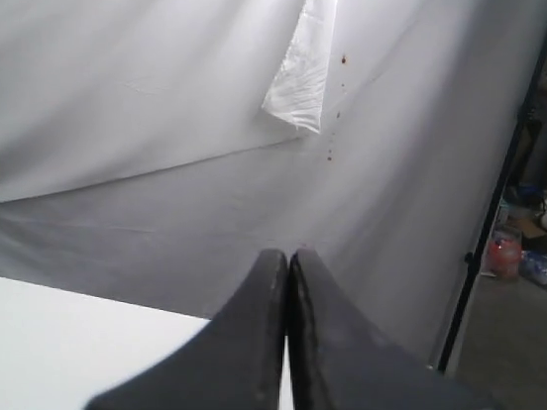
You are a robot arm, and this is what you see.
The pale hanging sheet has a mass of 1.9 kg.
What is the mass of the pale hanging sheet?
The pale hanging sheet has a mass of 1.9 kg.
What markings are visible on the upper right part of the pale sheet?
Small dark reddish spots
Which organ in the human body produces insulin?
Insulin is produced by the pancreas.
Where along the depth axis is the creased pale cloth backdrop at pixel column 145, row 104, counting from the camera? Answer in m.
1.24
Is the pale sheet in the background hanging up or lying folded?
Hanging up
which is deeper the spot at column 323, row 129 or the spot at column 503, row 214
spot at column 503, row 214
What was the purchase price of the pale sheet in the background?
The purchase price of the sheet cannot be determined from the photo.
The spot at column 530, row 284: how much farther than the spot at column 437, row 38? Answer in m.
2.03
